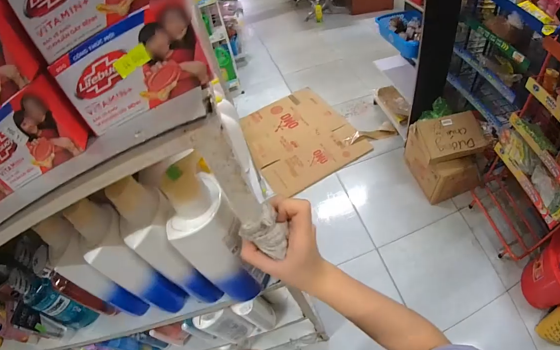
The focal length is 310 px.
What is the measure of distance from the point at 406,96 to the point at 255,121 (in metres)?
0.97

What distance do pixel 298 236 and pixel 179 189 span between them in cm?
11.3

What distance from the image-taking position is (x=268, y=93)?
209.5 cm

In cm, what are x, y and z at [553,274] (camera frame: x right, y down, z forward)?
(106.1, 37.7, 78.0)

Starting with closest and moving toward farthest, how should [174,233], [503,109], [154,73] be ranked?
[154,73]
[174,233]
[503,109]

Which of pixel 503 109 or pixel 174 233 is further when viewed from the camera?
pixel 503 109

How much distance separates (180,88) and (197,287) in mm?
280

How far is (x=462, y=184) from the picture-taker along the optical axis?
127.8 centimetres

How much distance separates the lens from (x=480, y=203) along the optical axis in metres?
1.31

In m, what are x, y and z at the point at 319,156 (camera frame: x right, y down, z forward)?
(0.224, -0.107, 1.711)

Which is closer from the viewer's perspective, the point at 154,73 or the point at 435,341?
the point at 154,73

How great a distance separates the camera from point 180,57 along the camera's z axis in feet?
0.52

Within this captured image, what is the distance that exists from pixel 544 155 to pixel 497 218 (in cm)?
57.4

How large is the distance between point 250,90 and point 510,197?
1833 mm

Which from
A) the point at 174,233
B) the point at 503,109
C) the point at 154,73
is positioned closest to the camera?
the point at 154,73

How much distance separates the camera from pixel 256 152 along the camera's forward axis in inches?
70.58

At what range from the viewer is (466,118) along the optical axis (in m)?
1.22

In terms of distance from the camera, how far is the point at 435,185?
1.30m

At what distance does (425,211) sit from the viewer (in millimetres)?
1402

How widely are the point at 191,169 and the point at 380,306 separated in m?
0.23

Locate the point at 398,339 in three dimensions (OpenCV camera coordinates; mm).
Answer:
(130, 185, 288)

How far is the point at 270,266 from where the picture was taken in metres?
0.28
